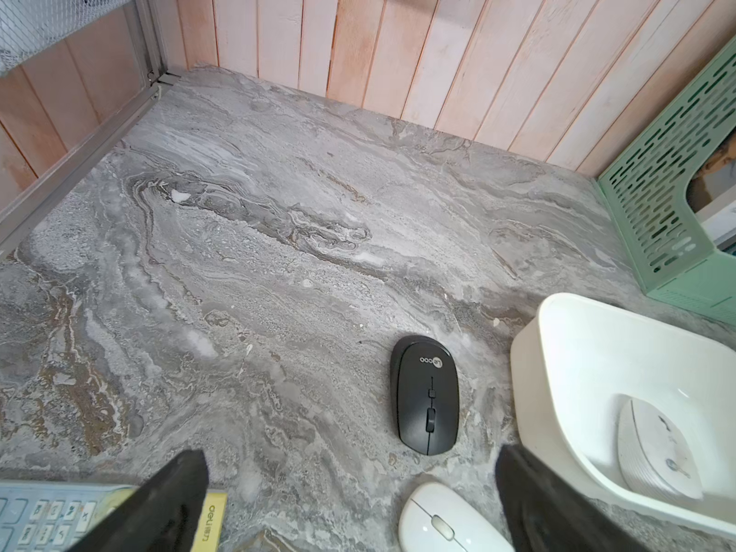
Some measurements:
Question: The spot at pixel (587, 336) — depth, in centimetres?
Answer: about 33.7 cm

Question: What's the distance between the spot at pixel (587, 336) and the spot at pixel (299, 66), in centimetres?
Answer: about 53.9 cm

Question: Determine the distance from the spot at pixel (360, 445) to the spot at pixel (376, 271). In centimetres, please.
Answer: about 16.9 cm

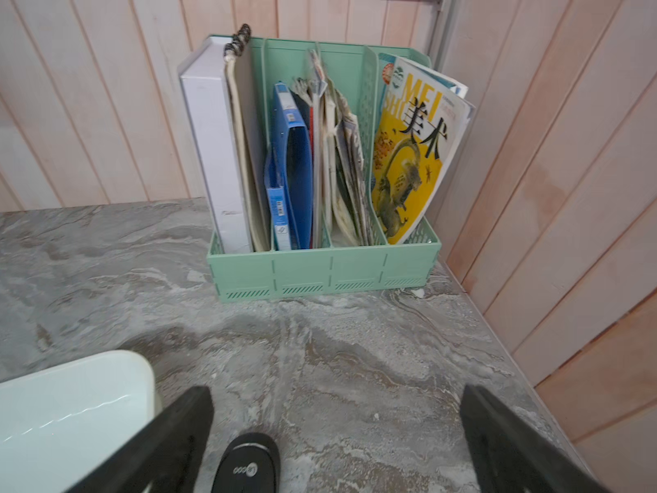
Question: The spot at pixel (436, 151) — depth, in centimetres?
Answer: about 36.0 cm

Question: What's the distance between the spot at pixel (146, 246) and the spot at pixel (34, 32), in centimetres?
Answer: about 31.1 cm

Question: Determine the distance from the spot at pixel (268, 455) to the spot at pixel (67, 329). In centimetres, please.
Answer: about 32.1 cm

